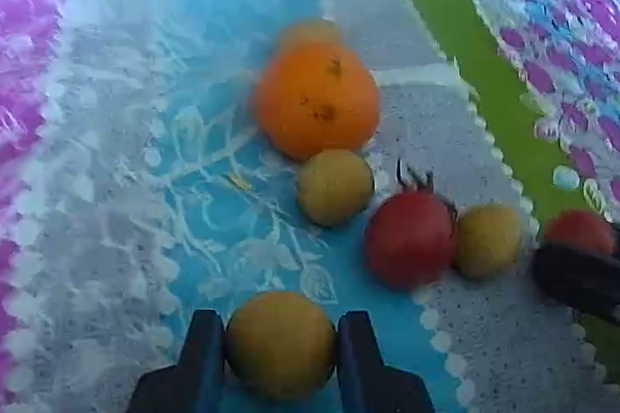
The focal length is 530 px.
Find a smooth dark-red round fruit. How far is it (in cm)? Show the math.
Position in the image: (408, 241)
Edge pixels: (410, 189), (410, 289)
Size in the image = 289 - 189 = 100 px
Physical size ≈ 2.8 cm
Distance from the camera = focal length × physical size / size in the image = 530 × 2.8 / 100 = 14.8 cm
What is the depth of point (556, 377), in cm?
14.4
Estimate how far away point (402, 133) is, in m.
0.195
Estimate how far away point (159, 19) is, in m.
0.200
